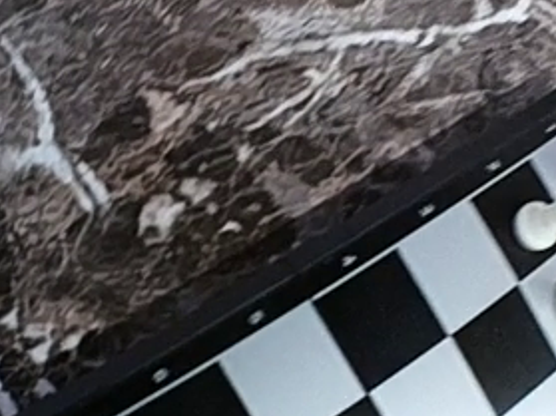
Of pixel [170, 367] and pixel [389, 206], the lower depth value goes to pixel [170, 367].
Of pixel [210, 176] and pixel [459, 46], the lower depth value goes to pixel [210, 176].
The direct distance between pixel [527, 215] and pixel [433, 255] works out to 3.7 cm.
